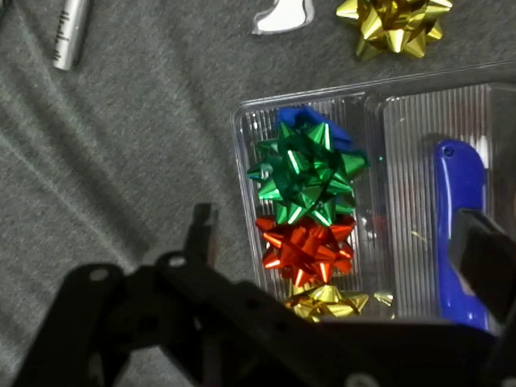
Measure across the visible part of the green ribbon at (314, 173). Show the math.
Real size ~ 7.3 cm
Edges: (248, 170), (356, 176)
Size in pixels = sqrt((356 - 248)**2 + (176 - 170)**2) = 108 px
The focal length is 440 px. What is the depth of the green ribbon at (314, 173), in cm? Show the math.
Distance = focal length * real size / size in pixels = 440 * 7.3 / 108 = 29.7 cm
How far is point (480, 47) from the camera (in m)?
0.302
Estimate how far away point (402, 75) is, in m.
0.301
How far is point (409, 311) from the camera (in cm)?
30.2
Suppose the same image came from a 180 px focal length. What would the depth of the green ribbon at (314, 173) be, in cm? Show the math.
Distance = focal length * real size / size in pixels = 180 * 7.3 / 108 = 12.2 cm
